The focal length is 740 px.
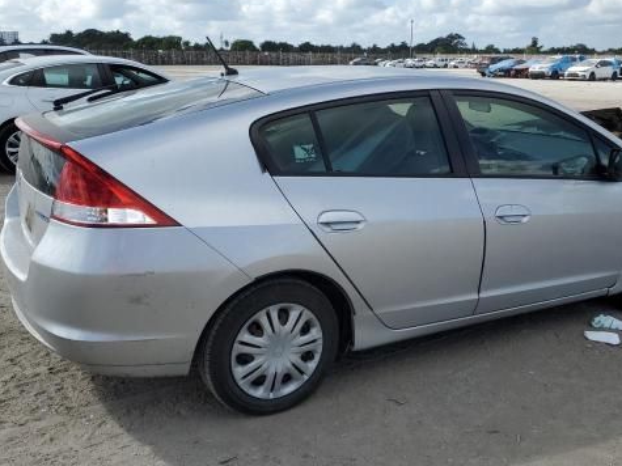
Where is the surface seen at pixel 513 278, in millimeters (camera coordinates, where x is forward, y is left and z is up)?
(4158, -1161, -258)

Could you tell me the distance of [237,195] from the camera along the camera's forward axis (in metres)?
3.32

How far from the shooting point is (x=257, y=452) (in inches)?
131

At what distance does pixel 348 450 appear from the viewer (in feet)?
10.9

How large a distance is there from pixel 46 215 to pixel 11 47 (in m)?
9.96

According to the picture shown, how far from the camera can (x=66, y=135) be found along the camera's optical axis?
3.46 m

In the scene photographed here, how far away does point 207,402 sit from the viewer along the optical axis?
12.3 ft

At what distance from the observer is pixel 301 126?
11.8ft

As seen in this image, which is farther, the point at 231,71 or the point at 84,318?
the point at 231,71

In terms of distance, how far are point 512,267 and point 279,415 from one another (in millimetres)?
1551

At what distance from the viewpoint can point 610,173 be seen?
4.43 metres

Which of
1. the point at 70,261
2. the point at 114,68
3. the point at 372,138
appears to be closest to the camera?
the point at 70,261

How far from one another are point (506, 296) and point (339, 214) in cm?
128

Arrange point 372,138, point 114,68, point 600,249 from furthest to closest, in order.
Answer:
point 114,68, point 600,249, point 372,138

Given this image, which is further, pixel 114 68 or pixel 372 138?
pixel 114 68

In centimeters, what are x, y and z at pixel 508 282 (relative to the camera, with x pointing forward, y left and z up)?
(415, -113, -28)

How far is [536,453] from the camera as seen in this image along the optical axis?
3267mm

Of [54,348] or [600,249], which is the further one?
[600,249]

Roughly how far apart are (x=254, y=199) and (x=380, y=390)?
127 cm

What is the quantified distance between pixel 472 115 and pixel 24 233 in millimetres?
2437

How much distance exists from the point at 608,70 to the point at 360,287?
50413 millimetres

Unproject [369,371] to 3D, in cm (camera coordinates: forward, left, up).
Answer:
(411, -33, -77)

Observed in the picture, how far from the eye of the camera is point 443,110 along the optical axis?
3.99m
